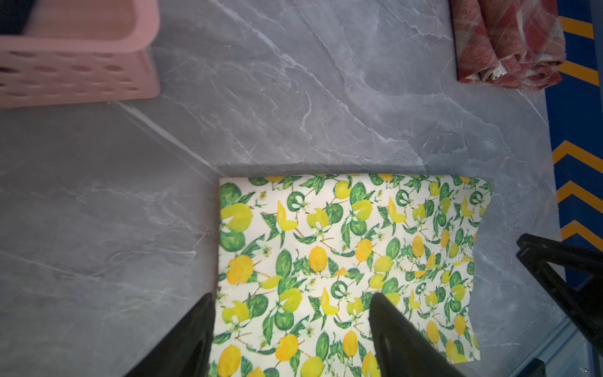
### Up or down in the image to point at the plaid skirt at (509, 42)?
up

### How much farther forward along the gripper's axis is the plaid skirt at (509, 42) than the fingertips in mm?
263 mm

### For the next grasp on the plaid skirt at (509, 42), shift left or shift right?
right

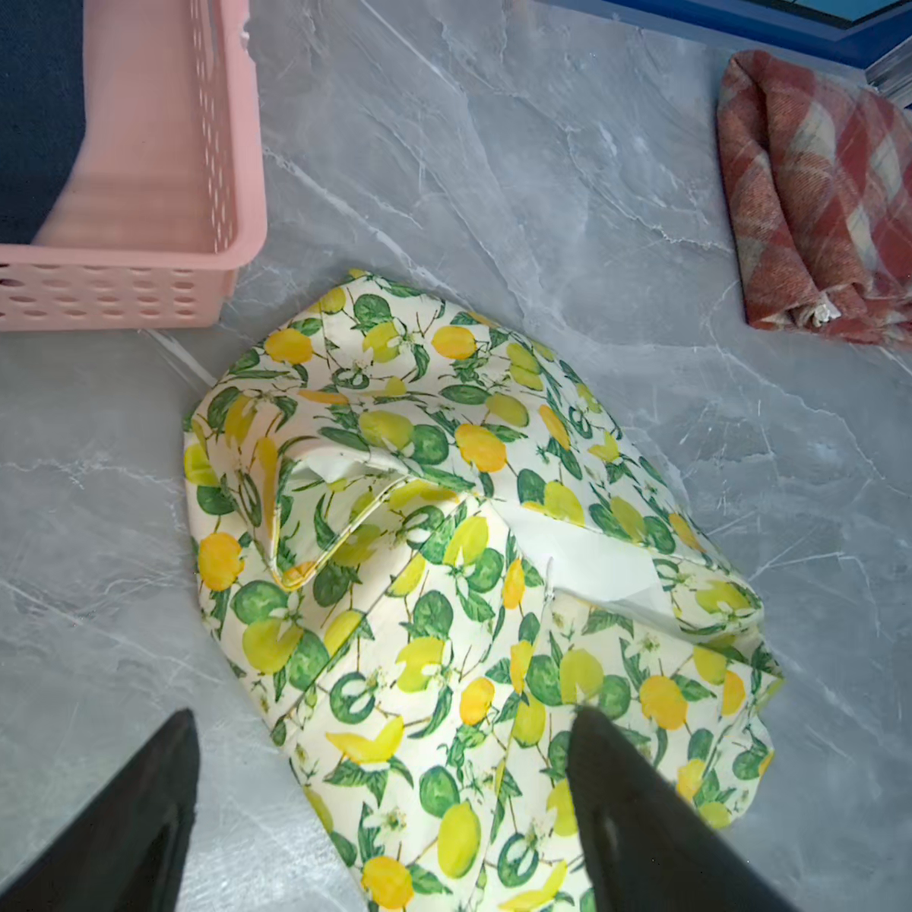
### Up or down in the image to point at the pink perforated basket at (150, 275)?
up

### How much farther forward along the gripper's axis is the pink perforated basket at (150, 275) than the fingertips in mm?
137 mm

### For the next grasp on the pink perforated basket at (150, 275), shift left or shift right?
left

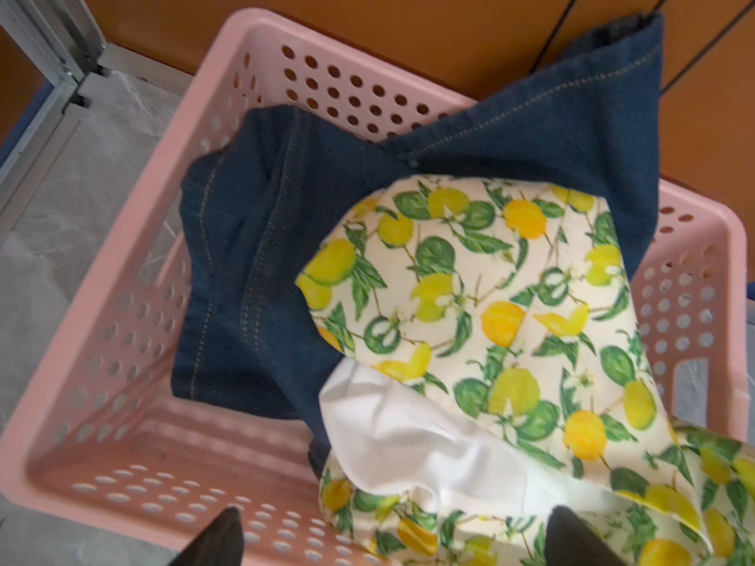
### Up or down in the image to point at the denim skirt at (275, 249)?
up

### How much farther forward along the gripper's axis is the denim skirt at (275, 249) than the fingertips in mm?
130 mm

### For the next grasp on the denim skirt at (275, 249), shift left or shift right?
left

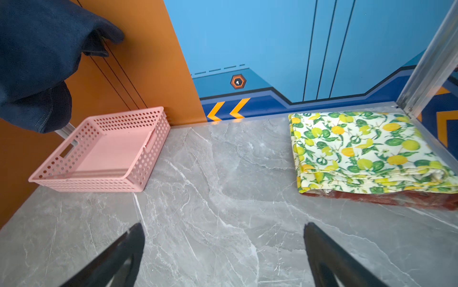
### Up or down in the image to point at the denim skirt at (37, 49)?
up

### How much farther forward along the gripper's axis is the denim skirt at (37, 49) than the fingertips in mm?
238 mm

### For the next grasp on the denim skirt at (37, 49), shift left or shift right?
left

